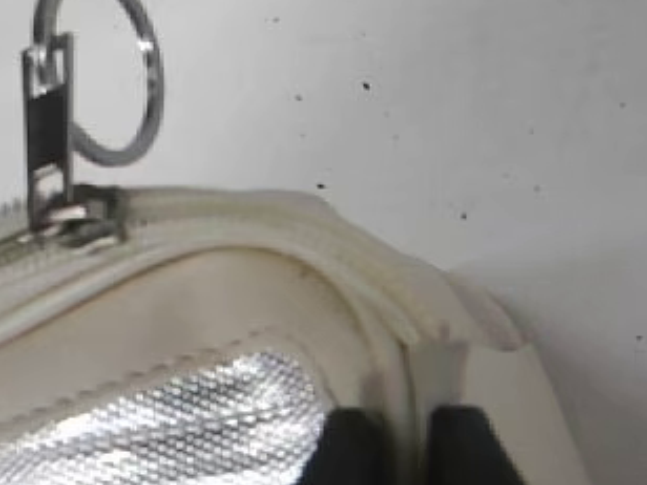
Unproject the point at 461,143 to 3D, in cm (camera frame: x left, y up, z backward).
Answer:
(-3.2, 2.3, -24.2)

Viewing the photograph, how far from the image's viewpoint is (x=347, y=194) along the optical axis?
25.2 cm

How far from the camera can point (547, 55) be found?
236 mm

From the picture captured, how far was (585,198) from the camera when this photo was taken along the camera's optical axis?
0.229 metres

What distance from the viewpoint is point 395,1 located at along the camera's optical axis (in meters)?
0.252

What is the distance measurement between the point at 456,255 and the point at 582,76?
0.164 feet

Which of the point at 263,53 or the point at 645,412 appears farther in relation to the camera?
the point at 263,53

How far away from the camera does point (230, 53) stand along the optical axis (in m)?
0.269

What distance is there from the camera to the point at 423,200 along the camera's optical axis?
0.800ft

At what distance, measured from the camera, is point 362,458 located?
0.103 metres

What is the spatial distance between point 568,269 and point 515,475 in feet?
0.445

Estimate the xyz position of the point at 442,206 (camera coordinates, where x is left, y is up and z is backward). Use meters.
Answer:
(-0.028, 0.008, -0.242)

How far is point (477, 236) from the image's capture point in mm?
238

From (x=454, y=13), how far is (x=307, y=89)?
41 mm

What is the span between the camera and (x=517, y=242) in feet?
0.767

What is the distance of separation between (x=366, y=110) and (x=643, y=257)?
0.076 m

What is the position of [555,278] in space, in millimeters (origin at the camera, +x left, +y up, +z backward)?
(-52, -8, -229)

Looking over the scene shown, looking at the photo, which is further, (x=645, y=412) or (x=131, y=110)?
(x=131, y=110)

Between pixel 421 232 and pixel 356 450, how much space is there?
0.141 meters

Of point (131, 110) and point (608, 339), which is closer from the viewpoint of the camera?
point (608, 339)

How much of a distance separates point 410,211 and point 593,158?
1.76 inches
